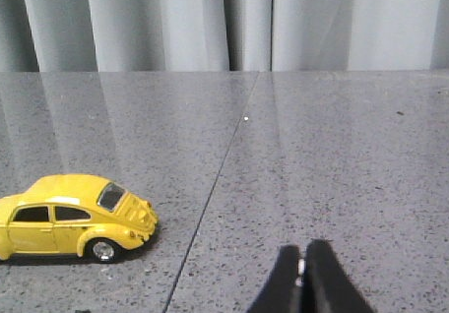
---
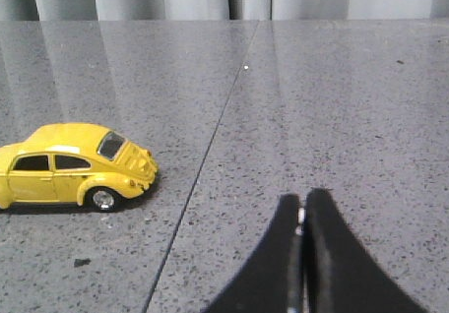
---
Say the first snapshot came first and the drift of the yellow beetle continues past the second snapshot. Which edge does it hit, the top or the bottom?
the top
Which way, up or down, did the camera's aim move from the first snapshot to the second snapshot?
down
